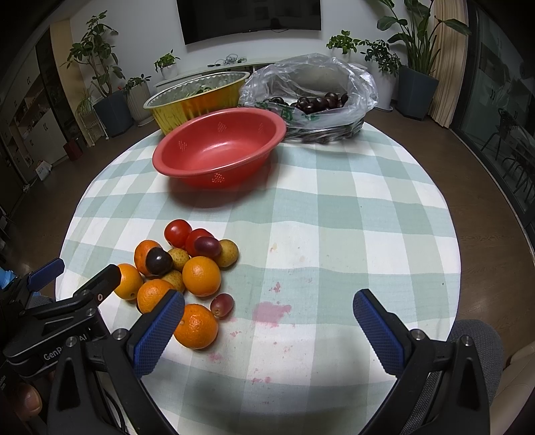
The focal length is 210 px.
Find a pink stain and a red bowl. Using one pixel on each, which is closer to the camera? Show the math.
Pink stain: at (268, 313), depth ~ 17.2 cm
Red bowl: at (218, 148), depth ~ 32.9 cm
Comparison: 17.2 < 32.9
Answer: pink stain
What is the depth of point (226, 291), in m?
0.186
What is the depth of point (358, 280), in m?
0.181
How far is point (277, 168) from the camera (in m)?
0.282
